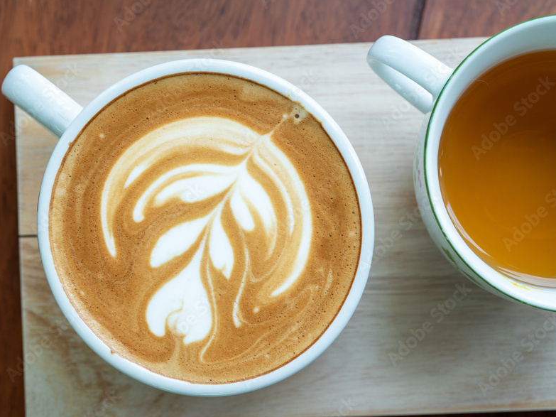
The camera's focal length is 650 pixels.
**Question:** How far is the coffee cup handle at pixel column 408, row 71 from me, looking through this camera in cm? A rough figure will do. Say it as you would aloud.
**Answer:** twenty centimetres

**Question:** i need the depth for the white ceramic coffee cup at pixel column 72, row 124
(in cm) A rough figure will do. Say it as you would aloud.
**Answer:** twenty centimetres

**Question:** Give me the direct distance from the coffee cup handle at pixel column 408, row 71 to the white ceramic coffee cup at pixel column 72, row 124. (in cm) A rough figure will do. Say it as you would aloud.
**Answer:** ten centimetres

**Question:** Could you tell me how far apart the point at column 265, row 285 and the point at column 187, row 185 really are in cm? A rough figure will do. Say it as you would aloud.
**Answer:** four centimetres

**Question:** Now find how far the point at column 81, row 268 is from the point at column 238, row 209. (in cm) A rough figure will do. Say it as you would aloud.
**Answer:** five centimetres

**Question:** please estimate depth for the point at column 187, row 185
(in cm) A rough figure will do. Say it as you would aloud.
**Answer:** twenty-one centimetres

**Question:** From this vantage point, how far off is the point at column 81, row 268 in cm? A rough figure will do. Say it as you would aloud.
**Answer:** twenty-one centimetres

